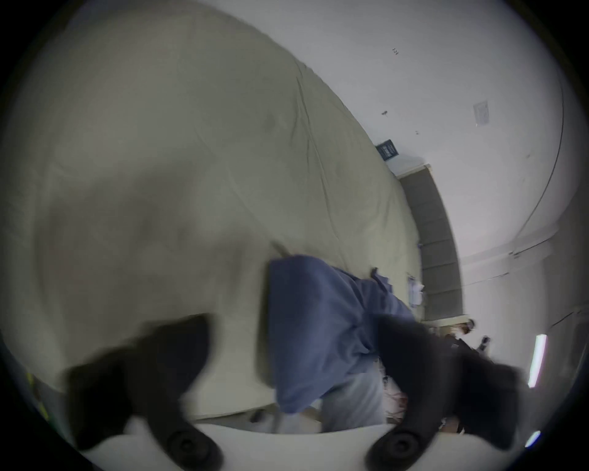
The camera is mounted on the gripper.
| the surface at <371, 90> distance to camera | 73.7 centimetres. |
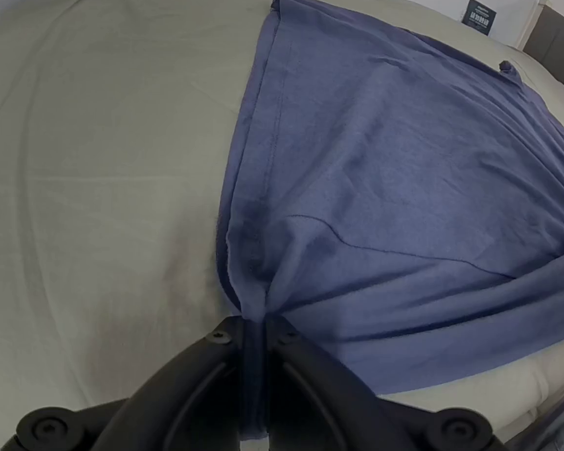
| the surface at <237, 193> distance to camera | 15.6 centimetres. |
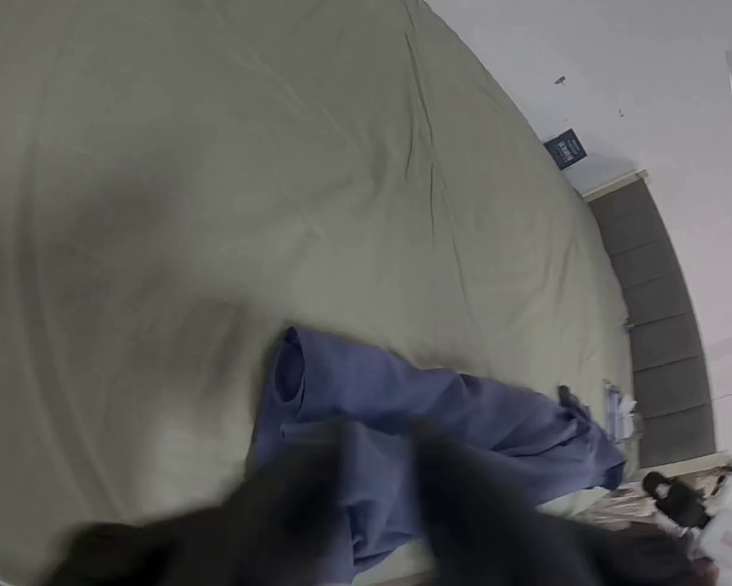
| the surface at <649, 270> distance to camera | 97.7 centimetres. |
